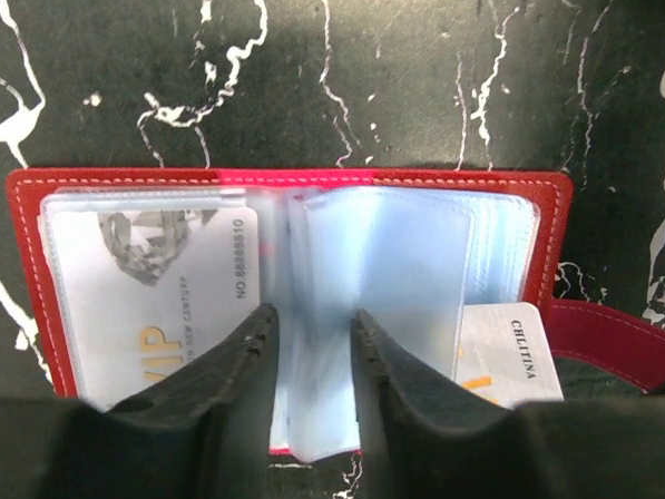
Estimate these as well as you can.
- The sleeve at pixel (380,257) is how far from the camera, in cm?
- Maybe 13.8 cm.
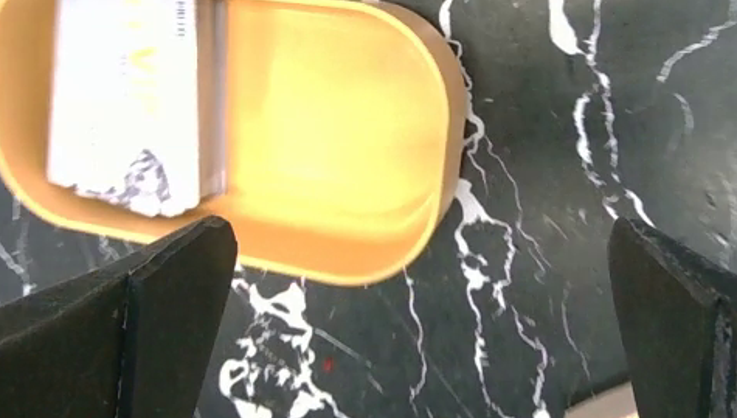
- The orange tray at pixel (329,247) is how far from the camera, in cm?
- Maybe 27.5 cm.
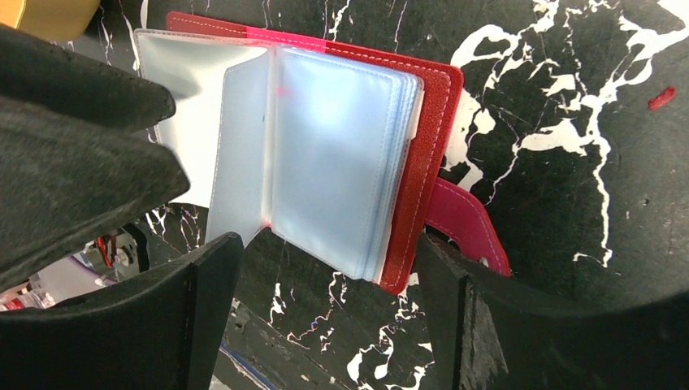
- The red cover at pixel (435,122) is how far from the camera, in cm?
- Maybe 13.0 cm.
